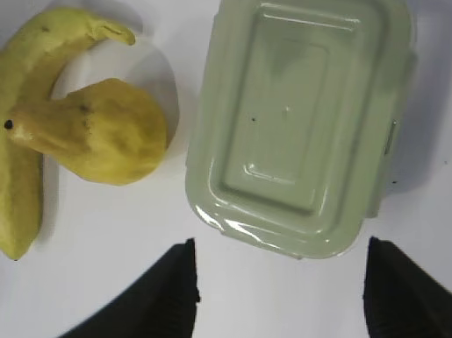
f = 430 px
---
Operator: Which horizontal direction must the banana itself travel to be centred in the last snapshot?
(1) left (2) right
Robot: (2)
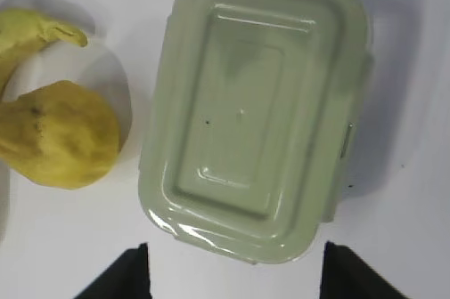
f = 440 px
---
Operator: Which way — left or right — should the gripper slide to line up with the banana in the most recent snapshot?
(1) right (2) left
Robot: (2)
